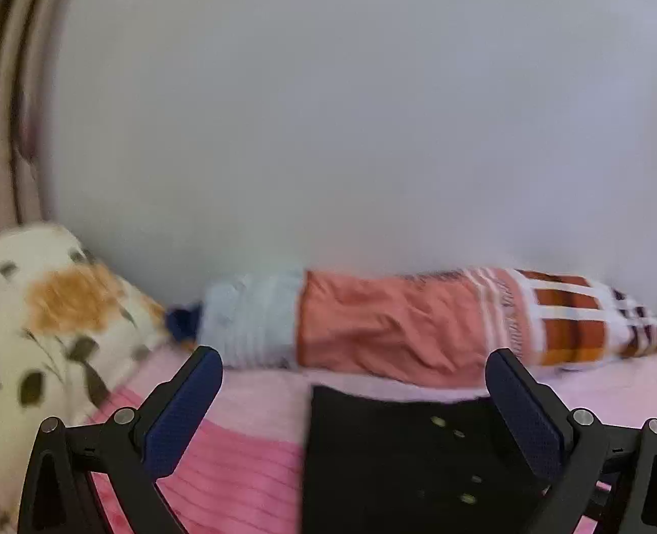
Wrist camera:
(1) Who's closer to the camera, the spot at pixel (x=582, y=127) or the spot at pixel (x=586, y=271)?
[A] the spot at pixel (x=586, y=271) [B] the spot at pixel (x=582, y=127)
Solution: [B] the spot at pixel (x=582, y=127)
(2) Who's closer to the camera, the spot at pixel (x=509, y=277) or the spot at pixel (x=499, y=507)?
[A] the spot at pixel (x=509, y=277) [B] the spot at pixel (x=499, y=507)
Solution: [B] the spot at pixel (x=499, y=507)
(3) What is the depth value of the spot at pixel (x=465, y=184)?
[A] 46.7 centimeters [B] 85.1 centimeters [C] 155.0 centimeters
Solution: [A] 46.7 centimeters
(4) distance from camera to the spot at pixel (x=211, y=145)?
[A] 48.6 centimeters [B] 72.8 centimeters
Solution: [A] 48.6 centimeters
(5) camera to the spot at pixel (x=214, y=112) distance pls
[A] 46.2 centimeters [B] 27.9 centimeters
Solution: [A] 46.2 centimeters
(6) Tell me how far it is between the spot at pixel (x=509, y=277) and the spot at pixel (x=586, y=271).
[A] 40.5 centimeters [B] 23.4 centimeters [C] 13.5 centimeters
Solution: [B] 23.4 centimeters
